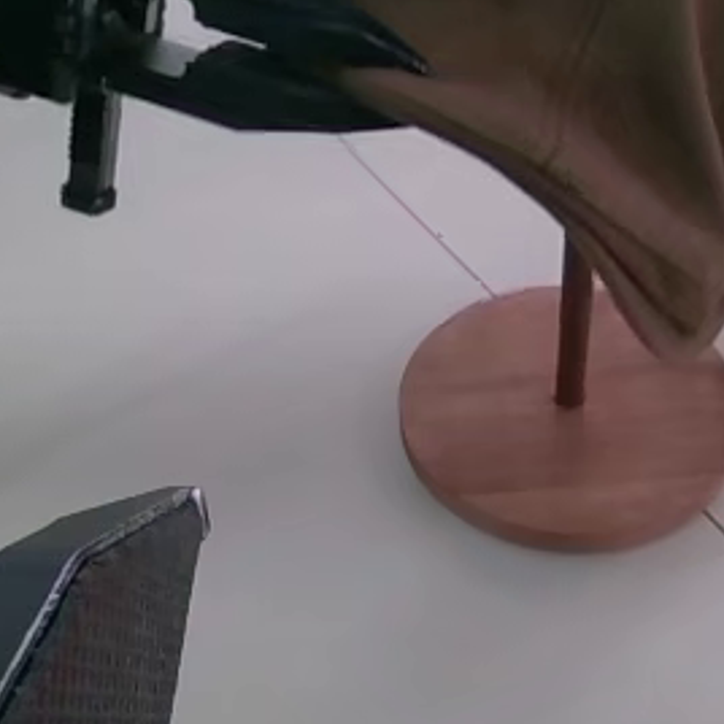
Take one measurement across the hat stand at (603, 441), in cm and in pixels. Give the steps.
Physical size ≈ 13.7 cm
Opposite edges: (419, 346), (711, 498)
Apparent size = √((711 - 419)² + (498 - 346)²) = 329 px
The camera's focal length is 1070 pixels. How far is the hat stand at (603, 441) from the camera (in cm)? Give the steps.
Distance from the camera = focal length × physical size / apparent size = 1070 × 13.7 / 329 = 44.6 cm
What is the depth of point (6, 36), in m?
0.229
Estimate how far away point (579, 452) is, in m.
0.419
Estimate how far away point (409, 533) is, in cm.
40.7
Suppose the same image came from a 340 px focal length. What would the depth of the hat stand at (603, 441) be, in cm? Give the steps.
Distance from the camera = focal length × physical size / apparent size = 340 × 13.7 / 329 = 14.2 cm
